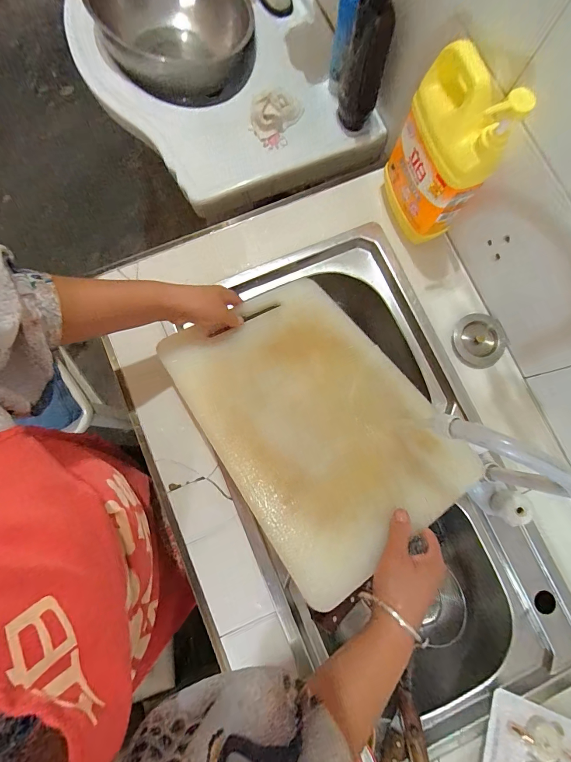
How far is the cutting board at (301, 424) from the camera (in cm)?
46.6
